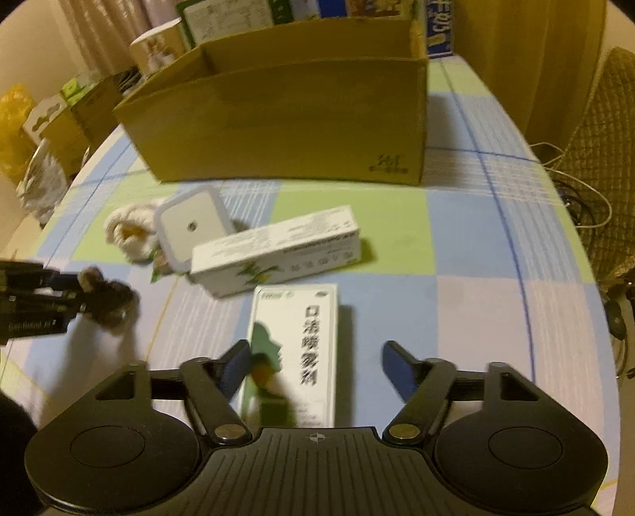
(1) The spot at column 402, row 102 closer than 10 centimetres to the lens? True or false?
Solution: False.
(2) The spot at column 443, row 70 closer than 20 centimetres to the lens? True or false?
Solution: False.
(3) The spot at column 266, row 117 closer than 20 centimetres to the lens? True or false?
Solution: False.
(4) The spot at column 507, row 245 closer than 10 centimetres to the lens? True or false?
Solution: False.
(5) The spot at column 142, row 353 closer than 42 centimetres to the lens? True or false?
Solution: True.
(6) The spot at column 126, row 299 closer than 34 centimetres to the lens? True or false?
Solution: True.
